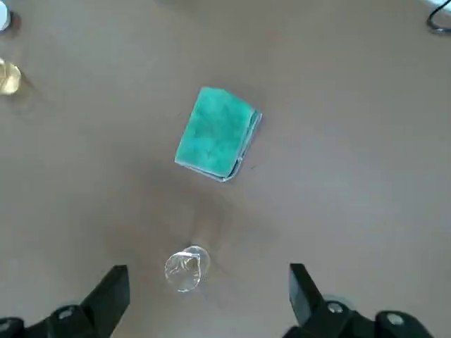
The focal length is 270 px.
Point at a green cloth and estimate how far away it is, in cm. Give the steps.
Pixel: (215, 141)
Edge pixels: (202, 172), (234, 96)
Apparent size = √((234 - 202)² + (172 - 96)²) = 82 px
True size ≈ 14.5 cm
Distance from the camera = focal length · true size / apparent size = 270 · 14.5 / 82 = 47.7 cm
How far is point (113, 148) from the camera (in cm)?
53.3
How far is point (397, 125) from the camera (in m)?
0.438
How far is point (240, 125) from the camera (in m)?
0.469
